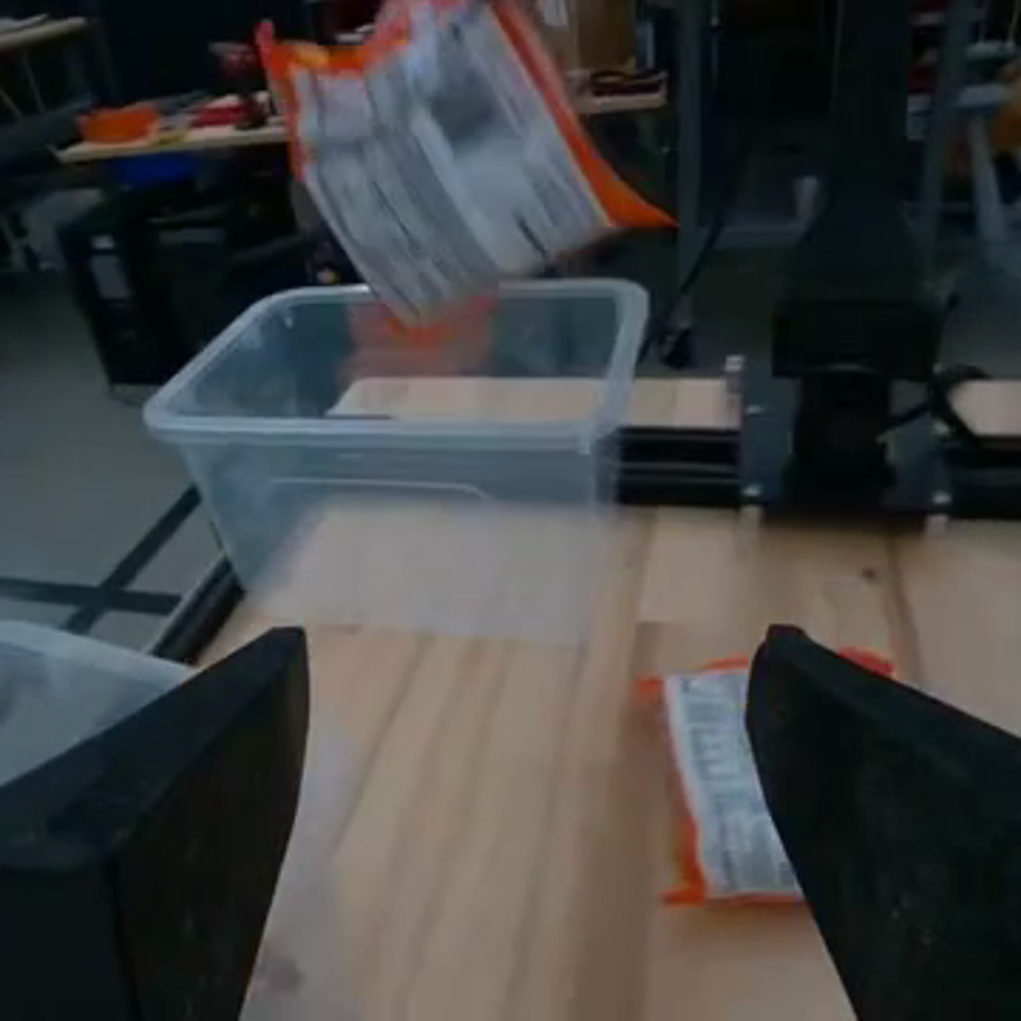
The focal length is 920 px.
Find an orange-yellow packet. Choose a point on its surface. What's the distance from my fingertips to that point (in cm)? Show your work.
Where the fingertips would meet: pixel (544, 680), depth: about 11.0 cm
Orange-yellow packet: pixel (463, 185), depth: about 32.2 cm
Ahead = object depth - fingertip depth = 32.2 - 11.0 = 21.2 cm
Right of the fingertips: about -0.9 cm
Down from the fingertips: about -13.6 cm
Total distance = sqrt(ahead^2 + right^2 + down^2) = sqrt(21.2^2 + (-0.9)^2 + (-13.6)^2) = 25.2 cm
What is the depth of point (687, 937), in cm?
36.4
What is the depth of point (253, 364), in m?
0.56
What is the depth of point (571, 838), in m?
0.41
